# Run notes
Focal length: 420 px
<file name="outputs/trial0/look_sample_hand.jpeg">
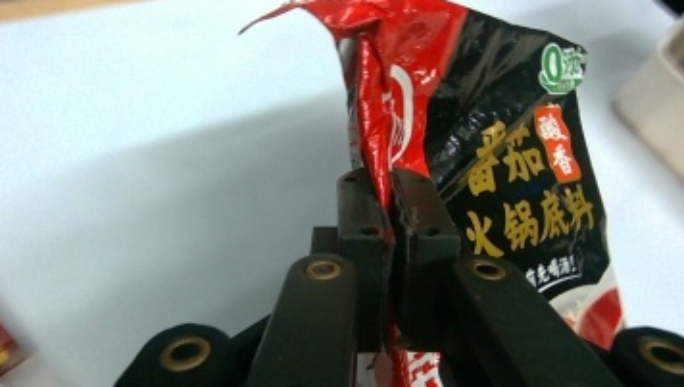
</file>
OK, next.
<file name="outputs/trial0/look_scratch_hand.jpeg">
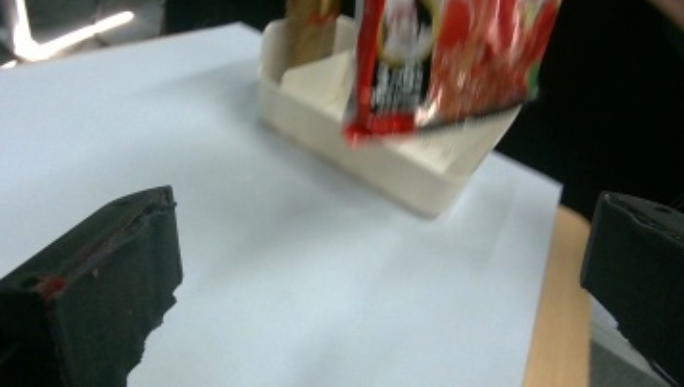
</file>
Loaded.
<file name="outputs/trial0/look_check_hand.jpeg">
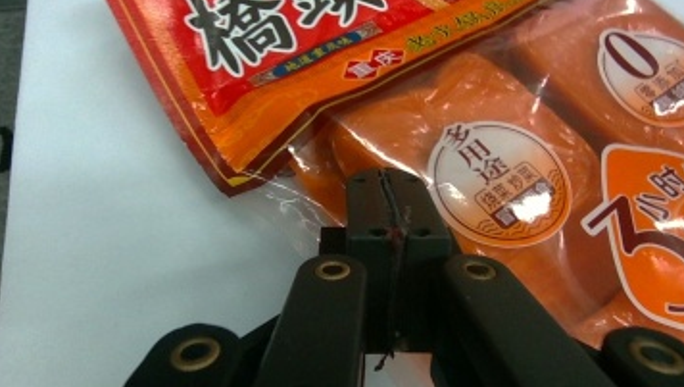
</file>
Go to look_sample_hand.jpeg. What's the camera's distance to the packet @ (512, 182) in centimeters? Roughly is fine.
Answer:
Depth: 14 cm.
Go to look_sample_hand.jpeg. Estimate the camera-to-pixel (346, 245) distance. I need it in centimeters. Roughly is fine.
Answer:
Estimated at 8 cm.
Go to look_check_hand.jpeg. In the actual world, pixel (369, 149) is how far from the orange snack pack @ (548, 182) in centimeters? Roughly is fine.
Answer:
I'd say 5 cm.
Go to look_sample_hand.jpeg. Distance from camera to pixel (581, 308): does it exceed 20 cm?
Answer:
No
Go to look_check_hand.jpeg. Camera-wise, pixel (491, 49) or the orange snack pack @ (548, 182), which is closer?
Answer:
The orange snack pack @ (548, 182) sits closer.
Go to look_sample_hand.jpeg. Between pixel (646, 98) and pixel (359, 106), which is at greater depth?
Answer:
I think pixel (646, 98).
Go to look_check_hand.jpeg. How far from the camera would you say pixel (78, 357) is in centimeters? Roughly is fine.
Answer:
Maybe 10 cm.
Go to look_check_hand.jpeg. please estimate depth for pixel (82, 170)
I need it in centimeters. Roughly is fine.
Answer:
Close to 12 cm.
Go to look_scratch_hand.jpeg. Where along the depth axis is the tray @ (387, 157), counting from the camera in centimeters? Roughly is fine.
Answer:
I'd say 36 cm.
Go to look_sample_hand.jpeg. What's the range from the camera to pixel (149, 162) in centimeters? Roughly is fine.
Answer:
Depth: 20 cm.
